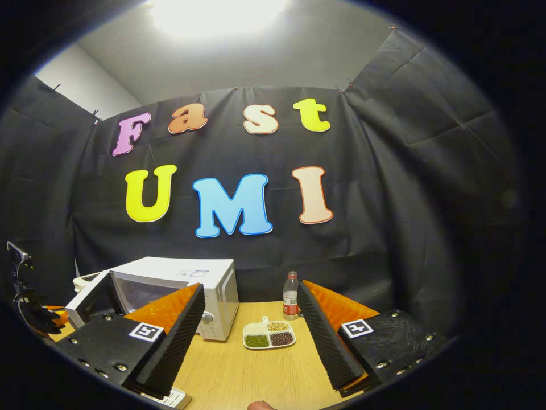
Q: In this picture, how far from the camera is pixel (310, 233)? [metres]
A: roughly 0.79 metres
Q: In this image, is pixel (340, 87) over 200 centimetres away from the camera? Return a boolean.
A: false
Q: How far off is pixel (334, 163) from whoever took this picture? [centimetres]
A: roughly 86 centimetres
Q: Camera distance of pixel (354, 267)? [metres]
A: roughly 0.75 metres
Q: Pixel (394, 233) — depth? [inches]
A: roughly 27 inches
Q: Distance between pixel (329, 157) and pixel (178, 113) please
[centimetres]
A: roughly 89 centimetres
